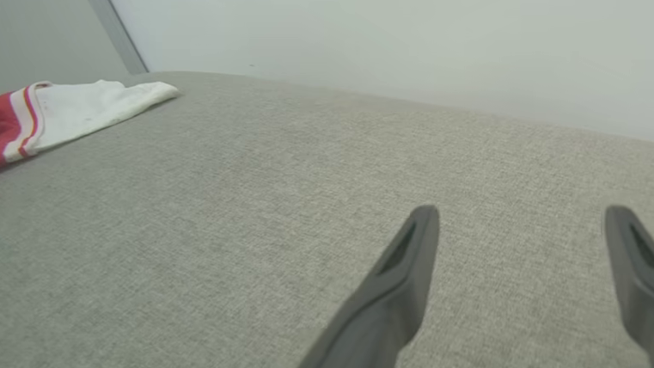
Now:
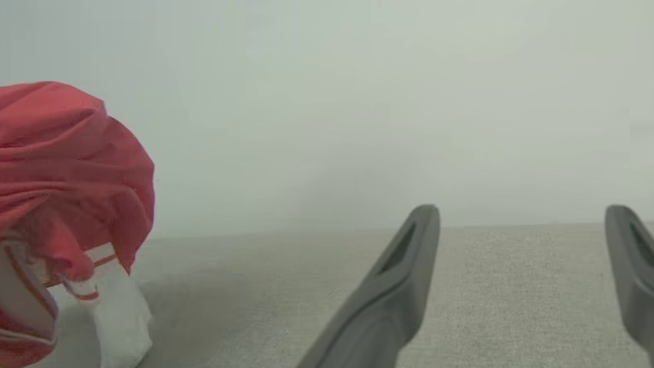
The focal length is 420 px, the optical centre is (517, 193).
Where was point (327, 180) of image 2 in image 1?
[469, 38]
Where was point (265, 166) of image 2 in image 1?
[396, 5]
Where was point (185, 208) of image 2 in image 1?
[304, 49]
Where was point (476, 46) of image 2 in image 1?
out of view
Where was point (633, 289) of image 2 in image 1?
on the gripper
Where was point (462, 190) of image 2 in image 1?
out of view
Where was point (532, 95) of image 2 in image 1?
out of view
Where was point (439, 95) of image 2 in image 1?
out of view
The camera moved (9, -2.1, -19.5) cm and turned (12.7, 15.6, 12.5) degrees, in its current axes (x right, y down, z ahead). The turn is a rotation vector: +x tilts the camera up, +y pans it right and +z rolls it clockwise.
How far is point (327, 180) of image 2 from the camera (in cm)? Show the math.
In image 1: (469, 38)
Lens distortion: small
Without the rotation = (469, 38) rotated by (-12.7, -15.6, -12.5) degrees = (329, 156)
Parallax in y = 156 - 180 = -24 px
Pixels from centre = 156 - 193 = -37 px
Depth = (focal length × move down - pixels from centre × move ahead) / parallax = (420 × (-2.1) - (-37) × (-19.5)) / (-24) = (-882 - 721.5) / (-24) = -1603.5 / (-24) = 66.8 cm
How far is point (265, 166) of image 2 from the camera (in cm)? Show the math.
In image 1: (396, 5)
Lens distortion: small
Without the rotation = (396, 5) rotated by (-12.7, -15.6, -12.5) degrees = (240, 135)
Parallax in y = 135 - 166 = -31 px
Pixels from centre = 135 - 193 = -58 px
Depth = (focal length × move down - pixels from centre × move ahead) / parallax = (420 × (-2.1) - (-58) × (-19.5)) / (-31) = (-882 - 1131) / (-31) = -2013 / (-31) = 64.9 cm
